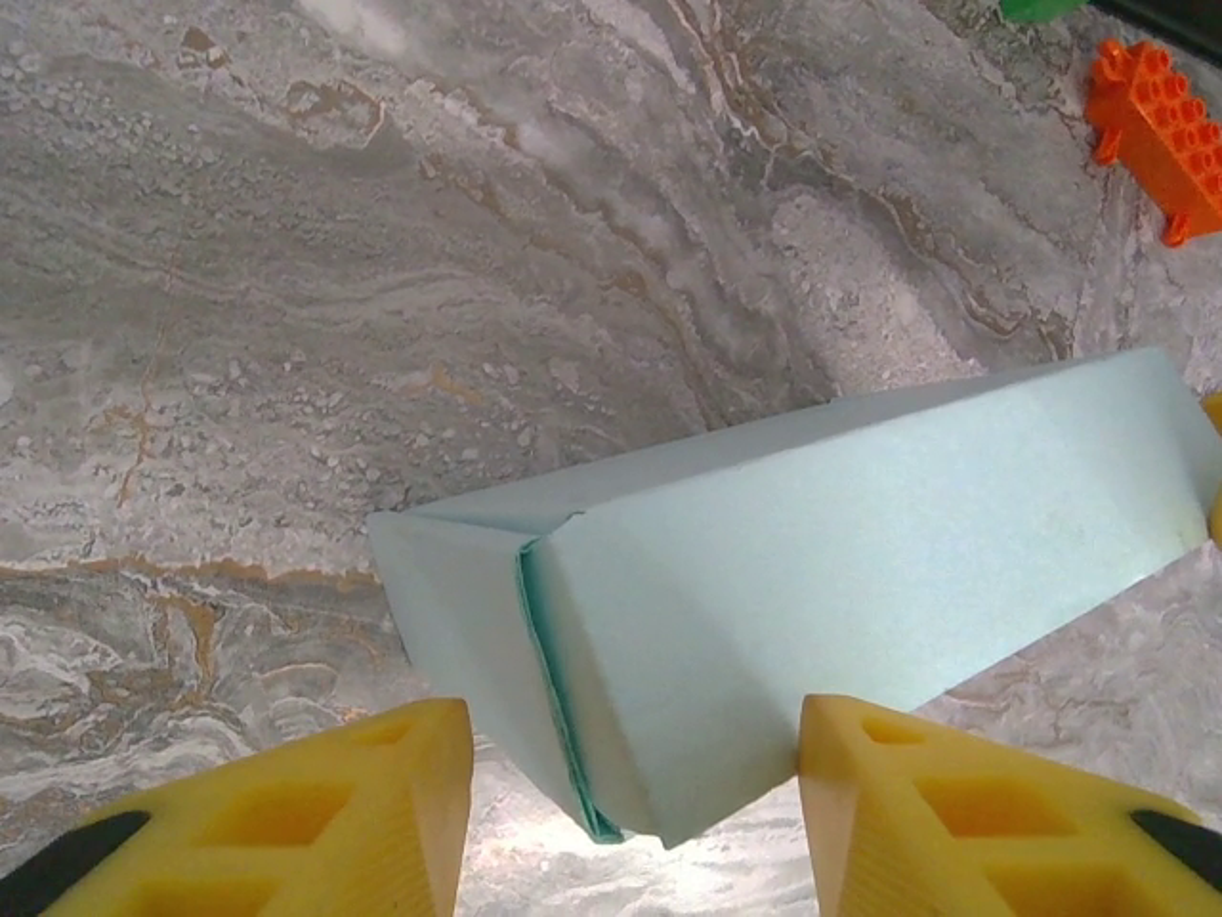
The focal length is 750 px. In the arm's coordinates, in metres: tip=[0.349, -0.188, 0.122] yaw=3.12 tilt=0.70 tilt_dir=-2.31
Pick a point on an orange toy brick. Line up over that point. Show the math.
Orange toy brick: pixel (1156, 136)
Going straight down, the gripper lands at: (630, 741)
Gap right in the image: about 0.306 m
Gap up in the image: about 0.186 m
Image right, in the arm's axes = (cos(yaw), sin(yaw)) = (cos(3.12), sin(3.12)) = (-1.000, 0.022)
Image up, in the arm's axes = (-sin(yaw), cos(yaw)) = (-0.022, -1.000)
Move = gap right * image right + gap up * image up = 0.306 * (-1.000, 0.022) + 0.186 * (-0.022, -1.000) = (-0.310, -0.179) m
Target = tip + move = (0.349, -0.188) + (-0.310, -0.179) = (0.039, -0.367) m
Length of the move = sqrt((-0.310)^2 + (-0.179)^2) = 0.358 m
Lined up already (within 0.02 m)? 0.358 >= 0.02, so no
